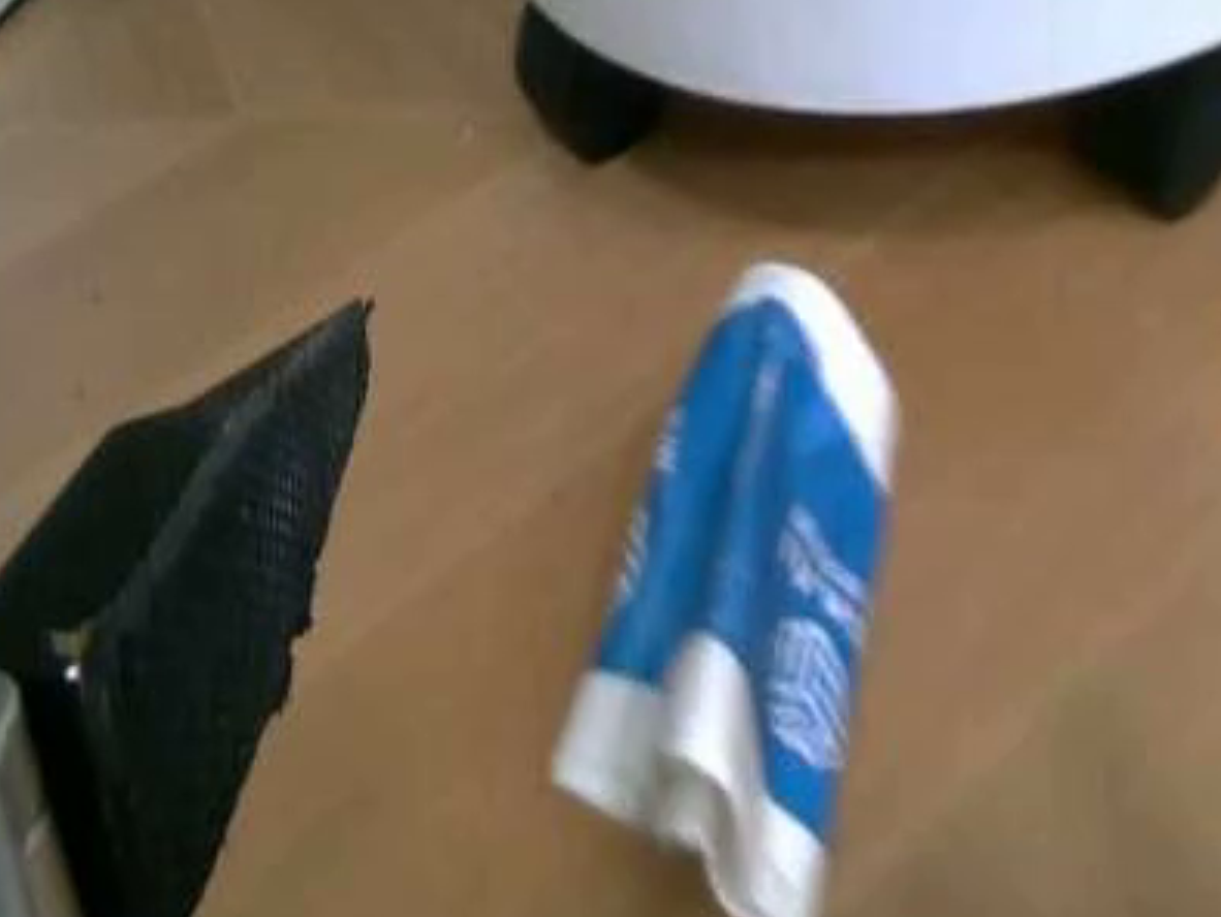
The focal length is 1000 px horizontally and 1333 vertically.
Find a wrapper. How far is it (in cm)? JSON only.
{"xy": [745, 602], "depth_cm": 24.2}
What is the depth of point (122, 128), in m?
0.543
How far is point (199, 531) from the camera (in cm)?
8.3
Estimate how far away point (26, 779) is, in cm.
6.9
